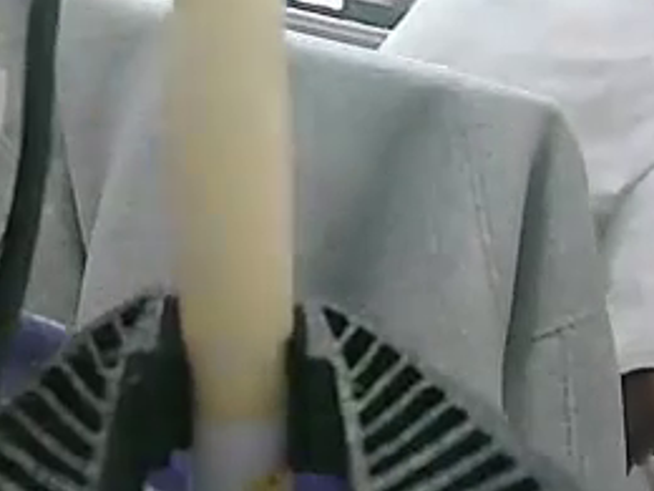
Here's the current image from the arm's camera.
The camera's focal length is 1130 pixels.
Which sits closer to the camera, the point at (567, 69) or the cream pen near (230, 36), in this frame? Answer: cream pen near (230, 36)
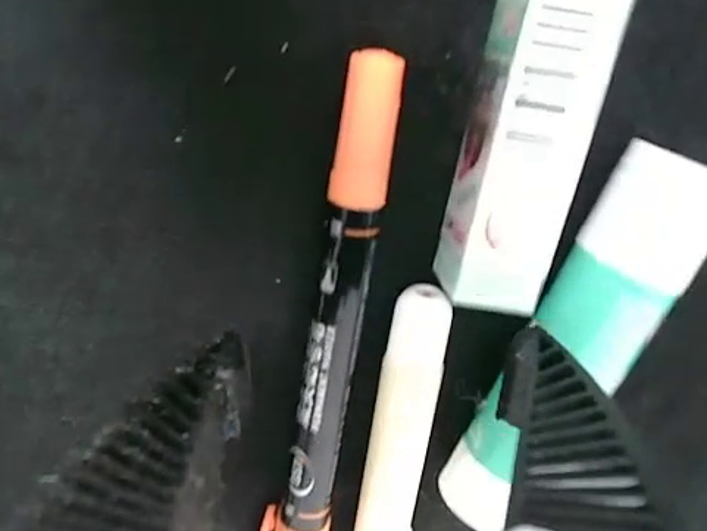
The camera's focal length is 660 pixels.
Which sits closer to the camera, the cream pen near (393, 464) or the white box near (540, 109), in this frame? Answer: white box
